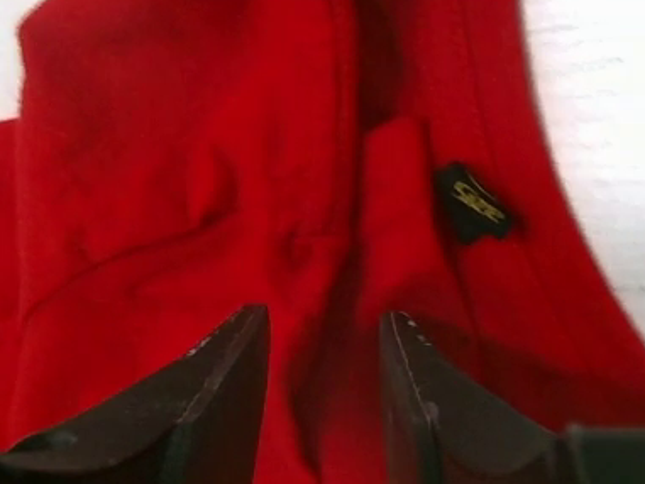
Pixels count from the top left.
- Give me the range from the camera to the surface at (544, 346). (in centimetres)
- approximately 12.8 centimetres
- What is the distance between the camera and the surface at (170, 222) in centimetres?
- approximately 17.9 centimetres
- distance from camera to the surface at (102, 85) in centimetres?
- approximately 17.1 centimetres
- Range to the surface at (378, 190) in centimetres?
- approximately 14.6 centimetres
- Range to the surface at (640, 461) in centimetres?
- approximately 3.3 centimetres
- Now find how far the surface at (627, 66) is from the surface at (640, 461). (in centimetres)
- approximately 9.6 centimetres
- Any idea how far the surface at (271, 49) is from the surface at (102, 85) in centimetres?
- approximately 4.9 centimetres
